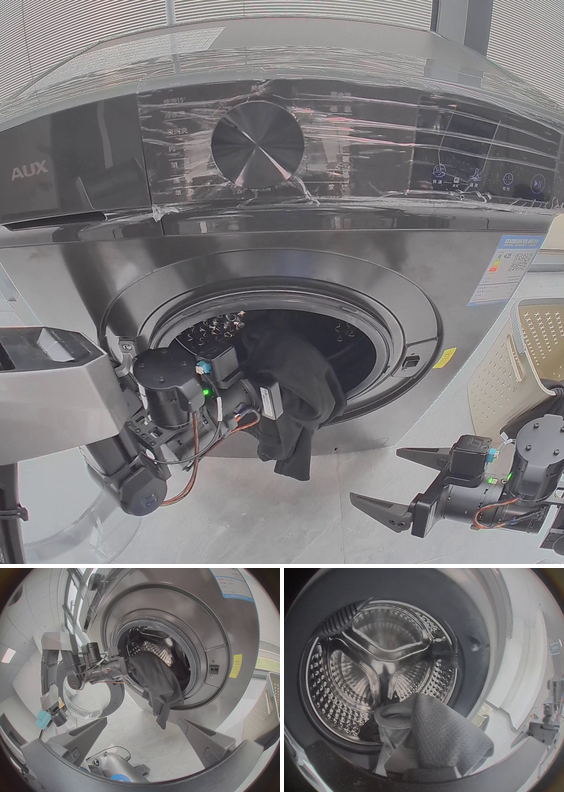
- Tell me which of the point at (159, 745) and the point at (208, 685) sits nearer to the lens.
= point at (208, 685)
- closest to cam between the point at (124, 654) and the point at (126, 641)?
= point at (126, 641)
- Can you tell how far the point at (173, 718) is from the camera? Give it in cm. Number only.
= 41.1
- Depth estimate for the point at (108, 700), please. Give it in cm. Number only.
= 43.4
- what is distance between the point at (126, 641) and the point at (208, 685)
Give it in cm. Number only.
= 31.9
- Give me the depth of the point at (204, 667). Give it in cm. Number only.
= 14.0
